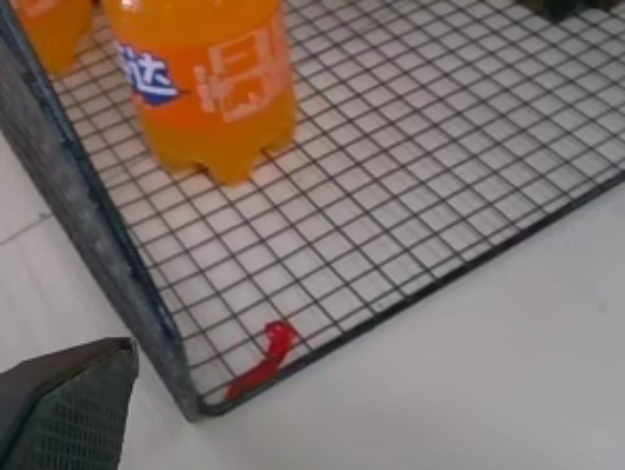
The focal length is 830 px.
How far does the camera sit from the point at (365, 85)?
A. 14.1 inches
B. 39.0 inches
C. 23.5 inches
Answer: A. 14.1 inches
Pick the nearer of the point at (459, 338) and the point at (137, 258).
A. the point at (459, 338)
B. the point at (137, 258)
Answer: B. the point at (137, 258)
Estimate the true distance between the point at (365, 85) and the point at (579, 169).
A. 2.1 inches
B. 4.0 inches
Answer: B. 4.0 inches
depth check: the point at (369, 7) vs the point at (575, 190), which is farther
A. the point at (369, 7)
B. the point at (575, 190)
Answer: A. the point at (369, 7)
Looking at this photo, is the point at (539, 22) or the point at (579, 169) farther from where the picture was taken?
A. the point at (579, 169)
B. the point at (539, 22)
Answer: B. the point at (539, 22)
